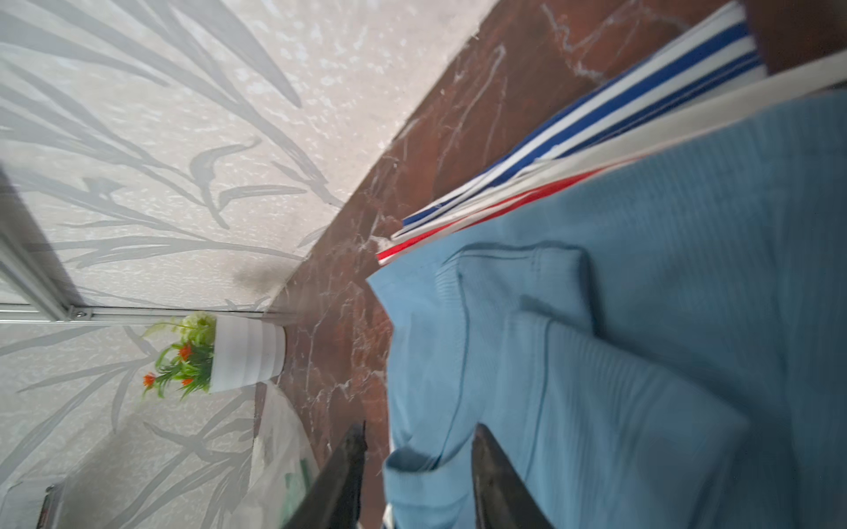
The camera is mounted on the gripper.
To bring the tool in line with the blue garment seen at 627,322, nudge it right.
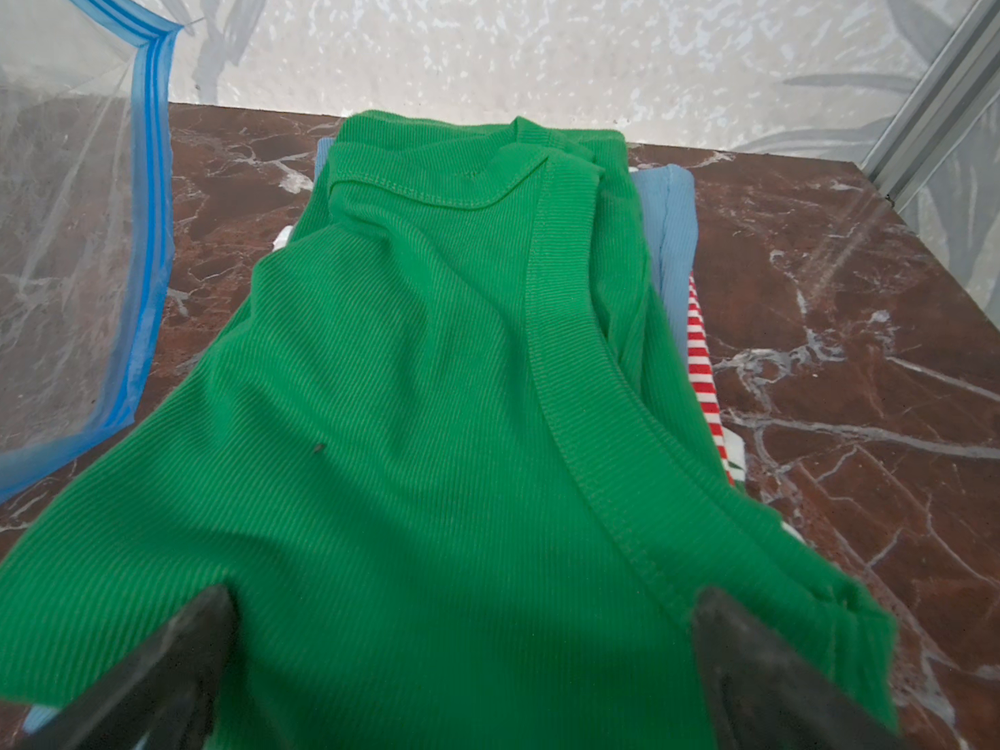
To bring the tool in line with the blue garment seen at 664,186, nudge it right.
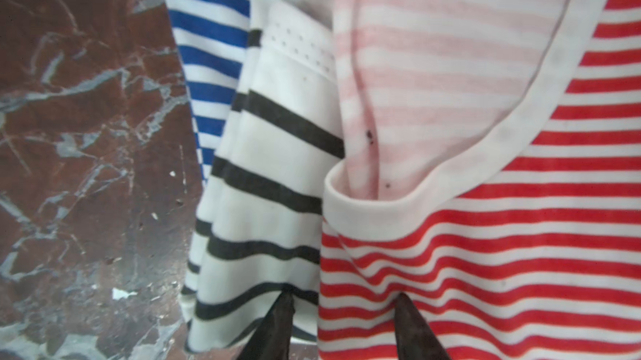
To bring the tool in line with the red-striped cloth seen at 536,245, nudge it right.
